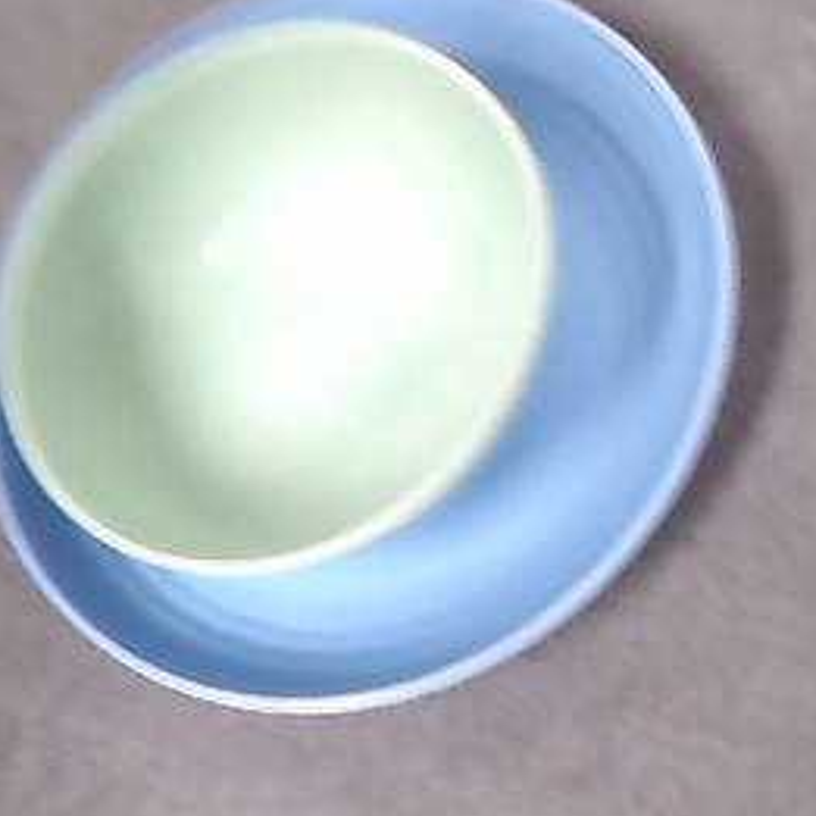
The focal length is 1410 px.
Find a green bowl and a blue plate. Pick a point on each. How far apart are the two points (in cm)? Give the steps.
Green bowl: pixel (279, 267), depth: about 38.4 cm
Blue plate: pixel (398, 620), depth: about 34.9 cm
Difference in the image plane: about 9.7 cm
Depth difference = 38.4 - 34.9 = 3.5 cm
Total distance = sqrt(difference in the image plane^2 + depth difference^2) = sqrt(9.7^2 + 3.5^2) = 10.3 cm
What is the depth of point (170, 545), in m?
0.328
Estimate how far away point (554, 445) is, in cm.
35.0
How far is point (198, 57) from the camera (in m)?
0.353
